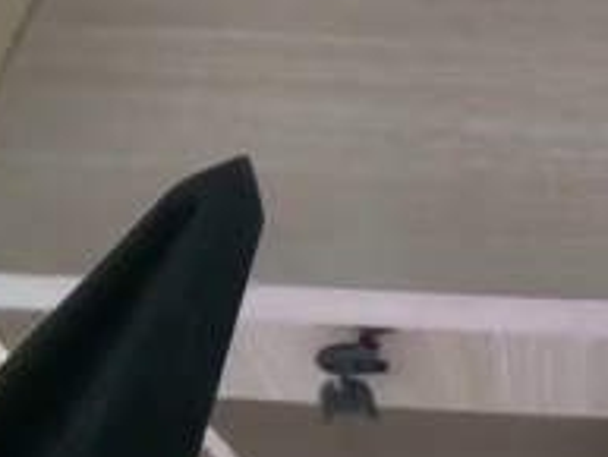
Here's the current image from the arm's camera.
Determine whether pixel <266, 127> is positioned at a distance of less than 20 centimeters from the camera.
no

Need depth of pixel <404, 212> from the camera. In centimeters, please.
40.4

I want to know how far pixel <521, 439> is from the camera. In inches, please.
36.5

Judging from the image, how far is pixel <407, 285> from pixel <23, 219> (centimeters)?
15.3

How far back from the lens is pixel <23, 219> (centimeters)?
43.6

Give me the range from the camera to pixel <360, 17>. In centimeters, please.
46.5

